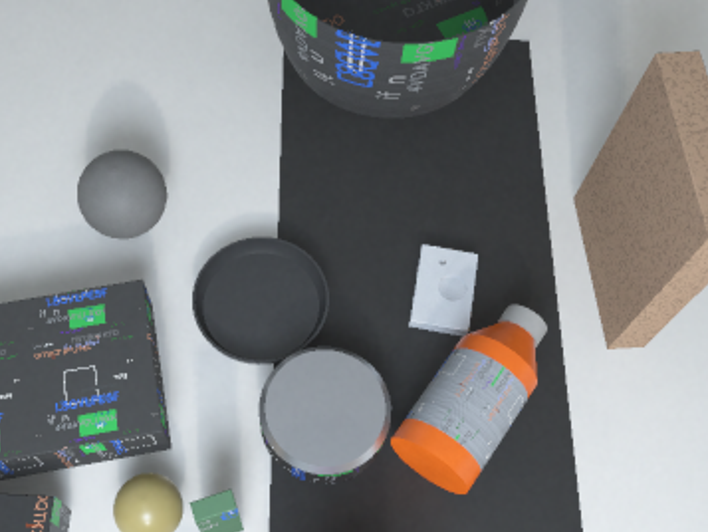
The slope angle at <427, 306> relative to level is 0 degrees.
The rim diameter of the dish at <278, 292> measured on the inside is 91mm.
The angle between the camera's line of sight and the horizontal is 64 degrees.
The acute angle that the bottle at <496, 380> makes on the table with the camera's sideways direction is 56 degrees.
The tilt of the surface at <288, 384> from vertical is 90 degrees.
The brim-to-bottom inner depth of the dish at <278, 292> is 13mm.
